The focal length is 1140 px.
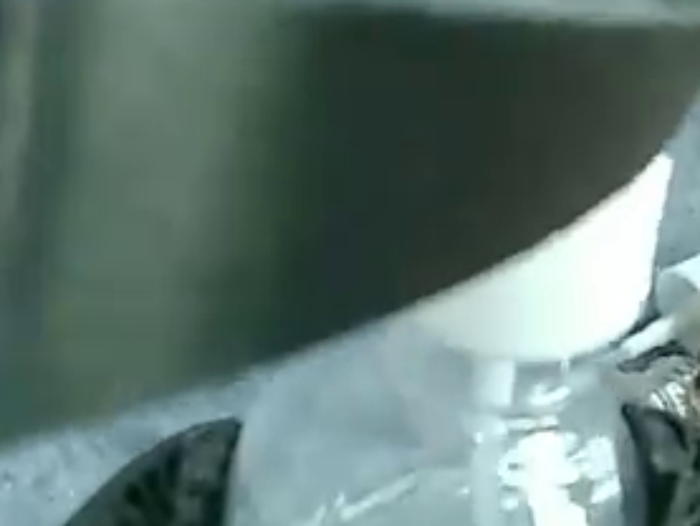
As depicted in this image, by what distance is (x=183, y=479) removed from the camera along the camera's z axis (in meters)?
0.110

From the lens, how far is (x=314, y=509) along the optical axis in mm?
112

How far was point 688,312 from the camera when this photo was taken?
239 millimetres

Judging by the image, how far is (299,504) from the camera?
0.371 feet

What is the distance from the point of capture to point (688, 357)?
24.1 cm
